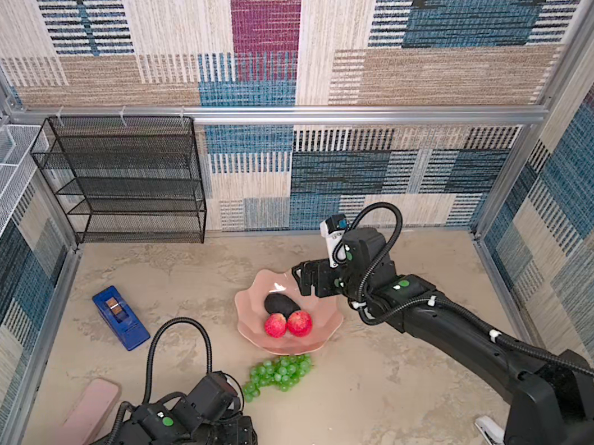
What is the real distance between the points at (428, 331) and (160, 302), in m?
0.699
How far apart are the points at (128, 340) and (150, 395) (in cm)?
32.0
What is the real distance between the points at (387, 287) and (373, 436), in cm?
38.4
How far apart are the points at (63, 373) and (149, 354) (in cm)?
36.5
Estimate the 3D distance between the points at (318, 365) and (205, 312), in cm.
30.7
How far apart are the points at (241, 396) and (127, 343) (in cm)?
40.4
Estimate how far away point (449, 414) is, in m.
0.895
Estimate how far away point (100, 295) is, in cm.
101.4
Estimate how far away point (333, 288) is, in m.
0.773
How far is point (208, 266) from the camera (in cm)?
117.0
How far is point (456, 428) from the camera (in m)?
0.878
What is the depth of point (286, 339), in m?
1.003
